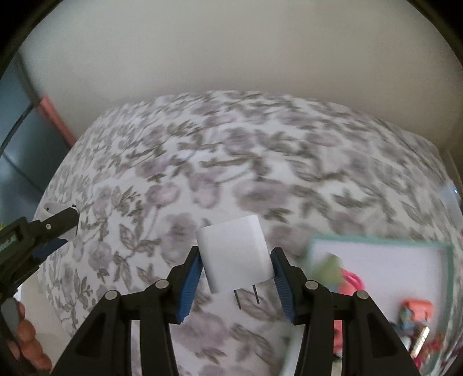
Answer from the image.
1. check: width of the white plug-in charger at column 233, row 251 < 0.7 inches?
Nope.
